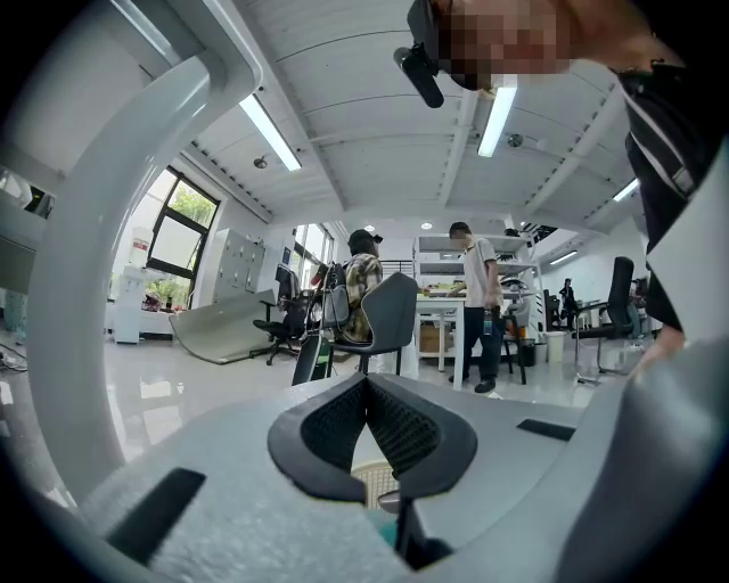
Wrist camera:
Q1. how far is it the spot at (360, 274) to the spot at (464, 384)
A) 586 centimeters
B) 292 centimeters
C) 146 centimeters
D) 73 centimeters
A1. C

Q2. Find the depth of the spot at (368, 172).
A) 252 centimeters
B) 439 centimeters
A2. A

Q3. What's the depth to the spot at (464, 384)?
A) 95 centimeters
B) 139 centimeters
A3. B

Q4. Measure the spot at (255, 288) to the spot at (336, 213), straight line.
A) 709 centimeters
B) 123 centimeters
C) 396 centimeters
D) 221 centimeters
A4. D

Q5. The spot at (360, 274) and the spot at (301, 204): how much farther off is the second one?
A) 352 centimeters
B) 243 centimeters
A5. B

